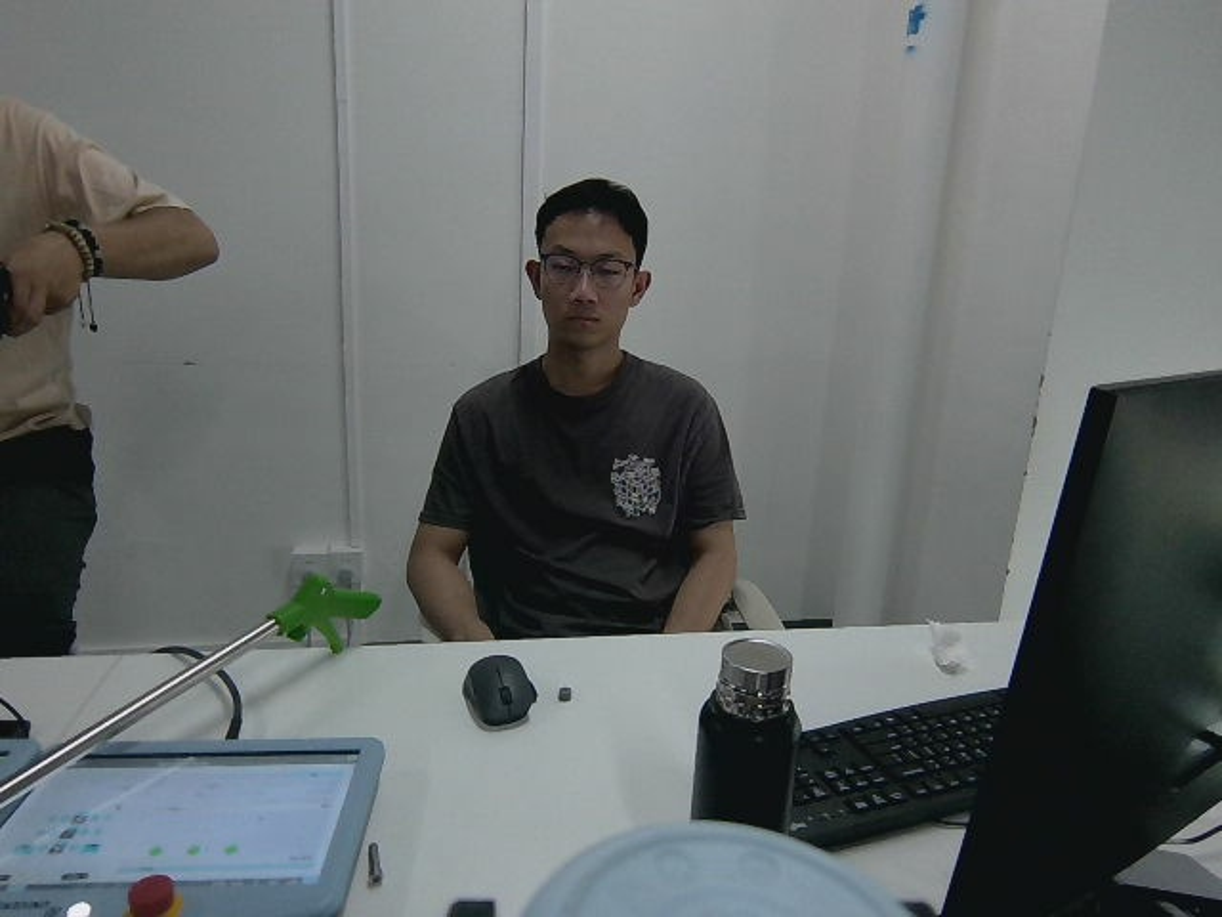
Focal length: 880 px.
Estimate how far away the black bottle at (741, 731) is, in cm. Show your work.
True size: about 6.6 cm
Edge pixels: (700, 726), (799, 739)
Size in the image = sqrt((799 - 700)^2 + (739 - 726)^2) = 100 px
Depth = focal length * true size / size in the image = 880 * 6.6 / 100 = 58.1 cm
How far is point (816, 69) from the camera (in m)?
2.15
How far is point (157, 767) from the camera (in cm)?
76.3
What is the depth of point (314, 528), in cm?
222.8
